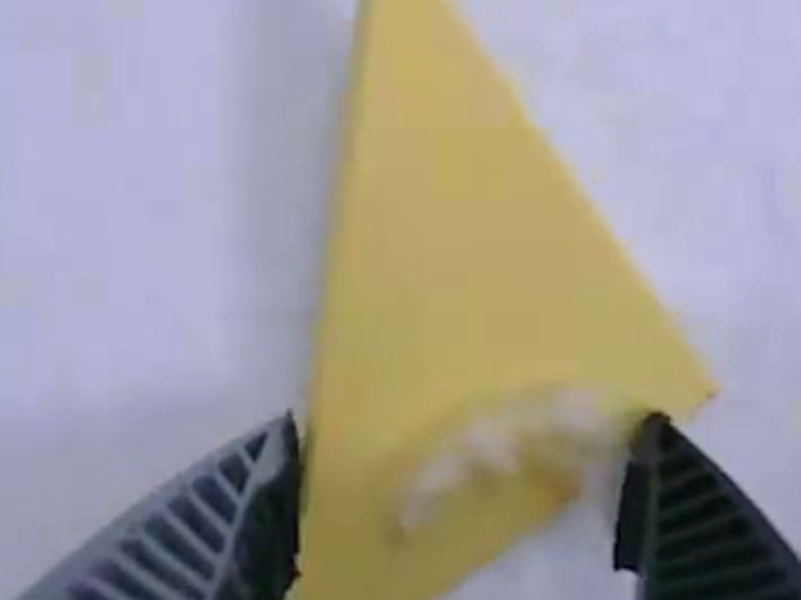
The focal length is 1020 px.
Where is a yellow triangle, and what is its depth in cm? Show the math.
Position in the image: (480, 284)
Edges: (322, 305), (694, 353)
Size in the image = sqrt((694 - 322)**2 + (353 - 305)**2) = 375 px
Actual size ~ 4.9 cm
Distance from the camera = focal length * actual size / size in the image = 1020 * 4.9 / 375 = 13.3 cm
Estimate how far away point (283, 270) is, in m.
0.135
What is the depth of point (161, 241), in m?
0.134
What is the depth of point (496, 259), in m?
0.127
